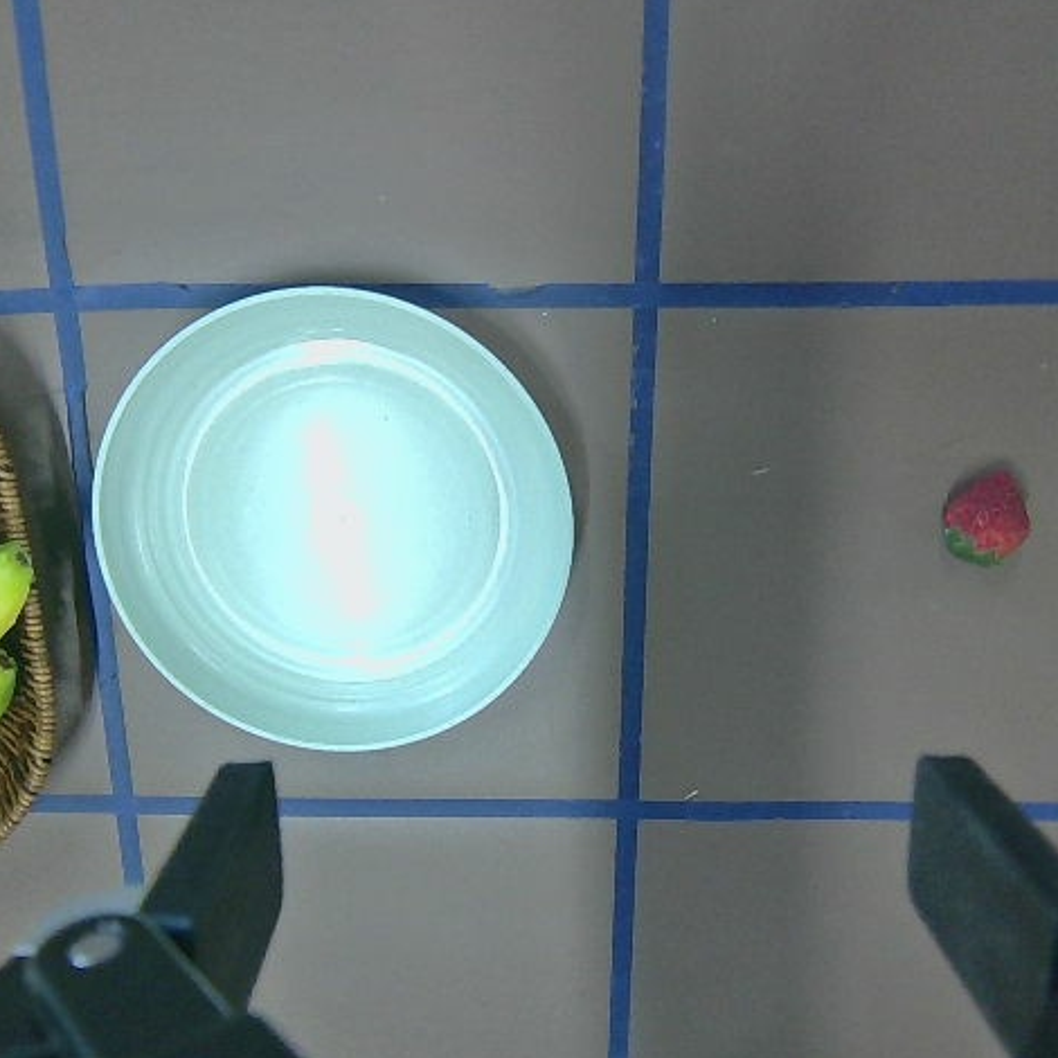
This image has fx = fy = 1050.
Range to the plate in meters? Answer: 0.447 m
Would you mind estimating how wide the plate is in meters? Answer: 0.195 m
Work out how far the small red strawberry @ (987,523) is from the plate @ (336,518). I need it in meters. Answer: 0.266 m
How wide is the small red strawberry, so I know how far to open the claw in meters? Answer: 0.033 m
